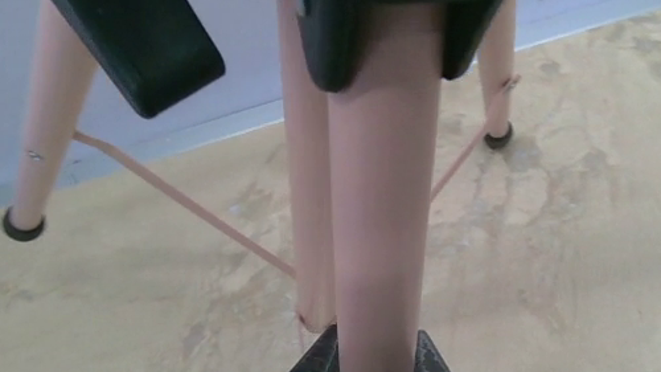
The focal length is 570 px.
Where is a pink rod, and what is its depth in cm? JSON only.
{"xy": [385, 111], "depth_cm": 6.6}
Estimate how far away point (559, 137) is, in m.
0.375
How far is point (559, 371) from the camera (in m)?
0.312
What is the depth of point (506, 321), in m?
0.328
